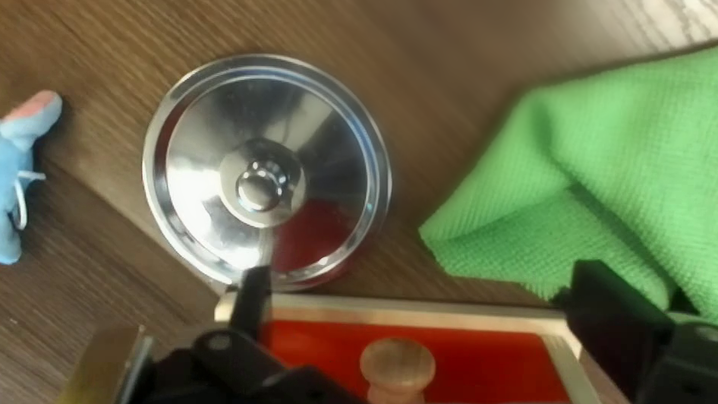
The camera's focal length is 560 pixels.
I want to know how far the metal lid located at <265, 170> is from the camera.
0.217m.
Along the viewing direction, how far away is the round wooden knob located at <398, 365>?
0.175m.
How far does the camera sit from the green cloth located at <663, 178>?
0.183m.
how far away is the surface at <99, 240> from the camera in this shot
0.238m.
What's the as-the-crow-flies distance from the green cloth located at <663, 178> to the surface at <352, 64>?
0.110m.
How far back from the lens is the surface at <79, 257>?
0.242m.
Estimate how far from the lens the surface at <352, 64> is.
0.204m.
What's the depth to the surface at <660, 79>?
0.184m.
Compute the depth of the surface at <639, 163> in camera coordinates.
0.182m.
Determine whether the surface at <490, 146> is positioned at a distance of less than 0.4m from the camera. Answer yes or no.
Yes.
